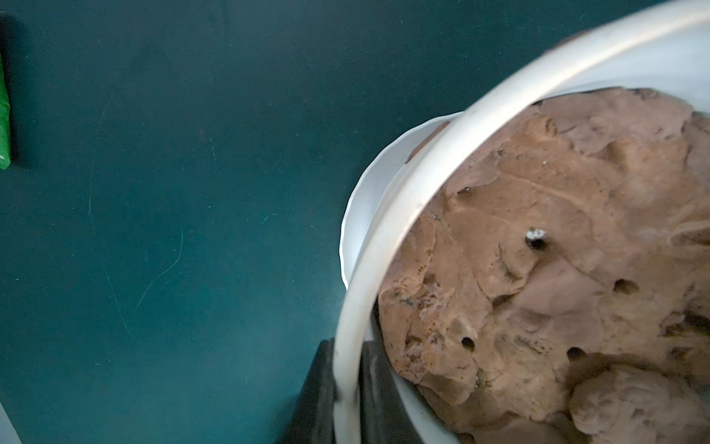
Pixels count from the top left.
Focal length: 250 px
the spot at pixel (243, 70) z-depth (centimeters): 22.7
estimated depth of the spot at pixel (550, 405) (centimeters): 11.6
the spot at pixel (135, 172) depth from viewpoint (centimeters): 25.4
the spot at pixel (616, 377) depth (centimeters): 10.6
